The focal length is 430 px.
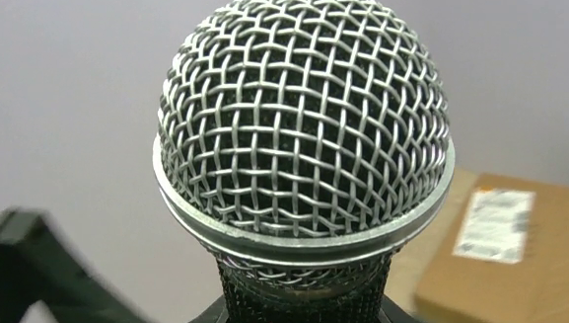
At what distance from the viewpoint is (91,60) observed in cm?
49.3

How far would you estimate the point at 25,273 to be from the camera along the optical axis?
20.7 cm

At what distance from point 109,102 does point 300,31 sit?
0.496 metres

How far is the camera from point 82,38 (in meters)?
0.481

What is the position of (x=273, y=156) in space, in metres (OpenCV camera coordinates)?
(-0.002, -0.001, 0.066)

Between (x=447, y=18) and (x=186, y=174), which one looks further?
(x=447, y=18)

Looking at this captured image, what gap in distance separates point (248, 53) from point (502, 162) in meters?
0.781

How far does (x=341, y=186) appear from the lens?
0.066m

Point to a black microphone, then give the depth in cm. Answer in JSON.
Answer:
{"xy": [304, 120], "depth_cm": 6.5}

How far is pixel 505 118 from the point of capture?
2.259 feet

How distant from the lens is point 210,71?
0.070m

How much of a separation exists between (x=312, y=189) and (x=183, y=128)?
24mm

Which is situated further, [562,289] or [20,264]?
[562,289]

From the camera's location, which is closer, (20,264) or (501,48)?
(20,264)

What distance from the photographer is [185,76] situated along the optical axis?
73 millimetres

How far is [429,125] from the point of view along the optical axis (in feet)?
0.235

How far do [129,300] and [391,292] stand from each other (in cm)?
39.5

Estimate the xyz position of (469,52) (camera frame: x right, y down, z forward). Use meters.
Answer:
(0.301, -0.176, 0.684)
